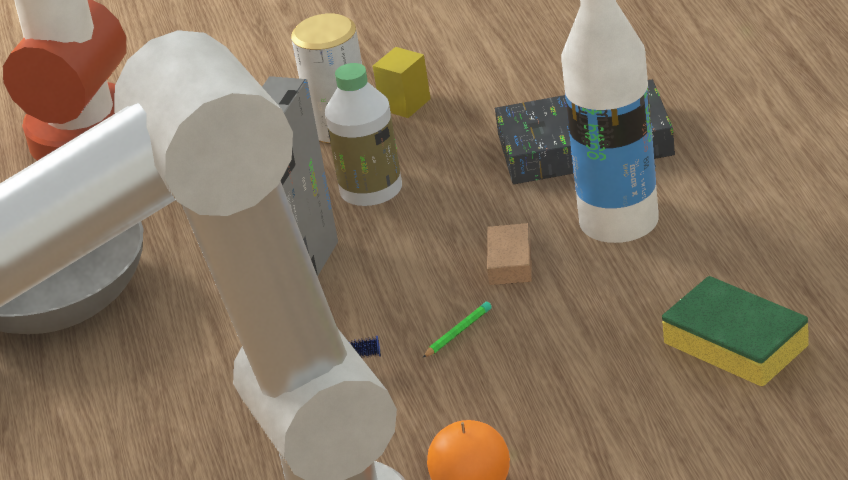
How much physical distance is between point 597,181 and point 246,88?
0.613 meters

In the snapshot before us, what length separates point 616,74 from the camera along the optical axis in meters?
1.941

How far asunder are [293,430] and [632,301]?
46.0 centimetres

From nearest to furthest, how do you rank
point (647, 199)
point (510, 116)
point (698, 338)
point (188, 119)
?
point (188, 119), point (698, 338), point (647, 199), point (510, 116)

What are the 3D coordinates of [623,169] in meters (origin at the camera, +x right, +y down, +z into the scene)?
(0.183, -0.065, 2.002)

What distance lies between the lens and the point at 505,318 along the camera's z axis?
77.98 inches

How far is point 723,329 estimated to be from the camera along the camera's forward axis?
187.7 cm

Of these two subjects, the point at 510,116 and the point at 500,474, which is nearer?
the point at 500,474

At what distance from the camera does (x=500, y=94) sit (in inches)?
89.93

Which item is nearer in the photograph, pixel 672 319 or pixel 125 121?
pixel 125 121

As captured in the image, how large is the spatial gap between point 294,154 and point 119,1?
0.646 m

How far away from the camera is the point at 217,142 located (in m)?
1.470

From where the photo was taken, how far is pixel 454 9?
7.998ft

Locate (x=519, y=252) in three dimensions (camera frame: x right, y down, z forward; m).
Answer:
(0.089, 0.012, 2.024)

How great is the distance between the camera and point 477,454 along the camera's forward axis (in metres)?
1.755

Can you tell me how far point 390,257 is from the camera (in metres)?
2.078

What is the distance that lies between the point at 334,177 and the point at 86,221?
0.733 m
